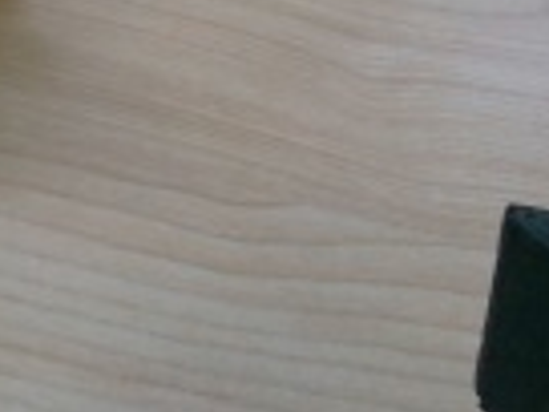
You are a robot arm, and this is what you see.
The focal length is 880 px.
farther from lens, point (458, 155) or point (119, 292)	point (458, 155)
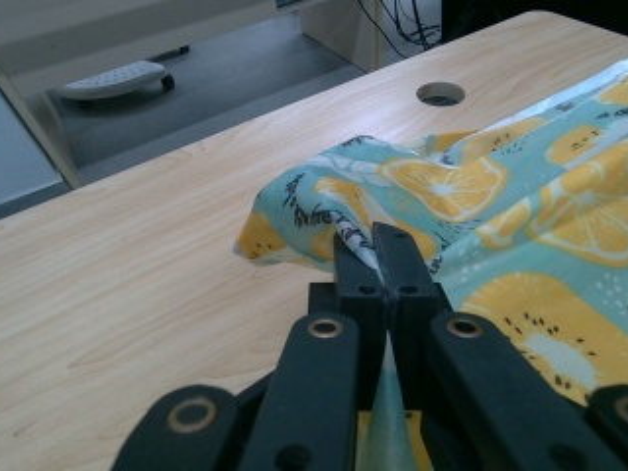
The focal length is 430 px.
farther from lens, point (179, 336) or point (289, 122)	point (289, 122)
